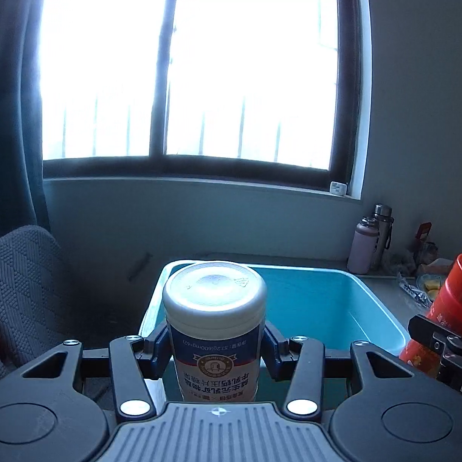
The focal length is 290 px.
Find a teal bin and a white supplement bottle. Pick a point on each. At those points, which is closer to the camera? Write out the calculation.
Teal bin: at (327, 306), depth: about 47.6 cm
White supplement bottle: at (214, 302), depth: about 11.2 cm
Depths: 11.2 < 47.6
Answer: white supplement bottle
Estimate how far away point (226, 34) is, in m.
0.844
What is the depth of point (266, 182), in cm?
105.0
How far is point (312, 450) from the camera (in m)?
0.046
